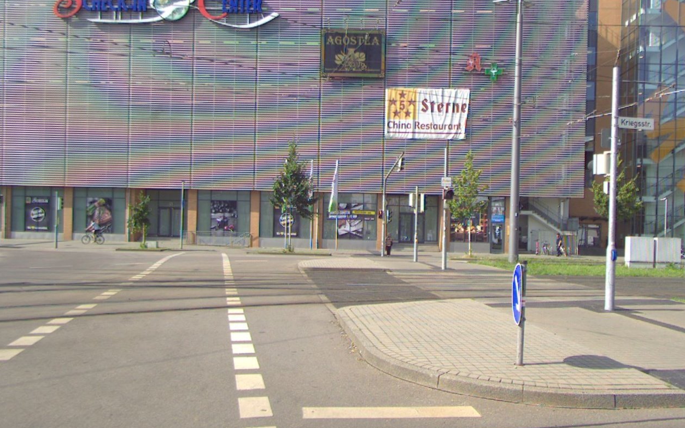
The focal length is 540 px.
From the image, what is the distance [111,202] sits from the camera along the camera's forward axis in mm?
46649

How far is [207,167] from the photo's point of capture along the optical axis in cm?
4560

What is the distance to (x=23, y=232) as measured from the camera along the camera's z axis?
46.9 metres

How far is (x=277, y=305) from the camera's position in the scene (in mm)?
9167

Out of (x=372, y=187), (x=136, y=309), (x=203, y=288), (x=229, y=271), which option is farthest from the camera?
(x=372, y=187)

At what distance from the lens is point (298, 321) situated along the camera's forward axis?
7829 mm

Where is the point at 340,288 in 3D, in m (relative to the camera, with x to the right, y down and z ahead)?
(-0.04, 1.64, 12.25)

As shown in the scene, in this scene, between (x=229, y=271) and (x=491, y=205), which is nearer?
(x=229, y=271)

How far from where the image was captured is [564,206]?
4719cm

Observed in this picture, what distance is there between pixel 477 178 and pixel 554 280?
2962 cm

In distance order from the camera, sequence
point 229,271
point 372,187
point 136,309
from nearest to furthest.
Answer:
point 136,309, point 229,271, point 372,187

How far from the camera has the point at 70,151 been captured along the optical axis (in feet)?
152

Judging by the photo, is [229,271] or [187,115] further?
[187,115]

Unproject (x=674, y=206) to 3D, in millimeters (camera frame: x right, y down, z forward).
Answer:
(29810, -637, 47249)

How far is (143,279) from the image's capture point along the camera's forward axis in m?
13.2

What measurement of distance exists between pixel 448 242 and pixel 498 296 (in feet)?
112

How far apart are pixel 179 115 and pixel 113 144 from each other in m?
5.99

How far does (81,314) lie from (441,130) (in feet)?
129

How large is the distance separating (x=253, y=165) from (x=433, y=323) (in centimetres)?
3940

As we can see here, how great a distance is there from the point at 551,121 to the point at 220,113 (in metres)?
27.5

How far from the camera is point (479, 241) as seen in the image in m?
44.7

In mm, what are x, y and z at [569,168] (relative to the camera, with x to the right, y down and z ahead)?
(21207, -4069, 49727)
